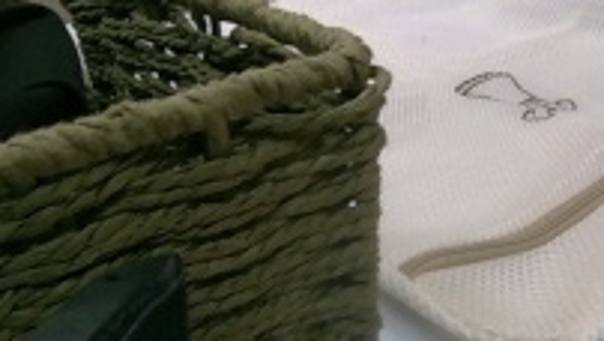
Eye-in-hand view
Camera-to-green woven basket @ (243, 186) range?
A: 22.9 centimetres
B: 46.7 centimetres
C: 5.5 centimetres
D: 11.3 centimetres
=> D
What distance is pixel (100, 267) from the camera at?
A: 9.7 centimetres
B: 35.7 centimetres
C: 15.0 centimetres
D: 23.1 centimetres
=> A
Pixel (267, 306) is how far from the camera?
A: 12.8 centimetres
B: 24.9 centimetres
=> A
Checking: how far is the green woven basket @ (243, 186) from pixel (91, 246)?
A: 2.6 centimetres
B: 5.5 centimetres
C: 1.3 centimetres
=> A
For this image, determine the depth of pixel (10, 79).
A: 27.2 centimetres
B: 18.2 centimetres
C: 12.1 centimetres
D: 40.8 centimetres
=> B
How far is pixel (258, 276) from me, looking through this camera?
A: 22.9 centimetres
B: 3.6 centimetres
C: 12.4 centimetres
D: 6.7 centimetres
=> C
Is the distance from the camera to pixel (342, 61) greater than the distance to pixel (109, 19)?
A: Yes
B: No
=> B
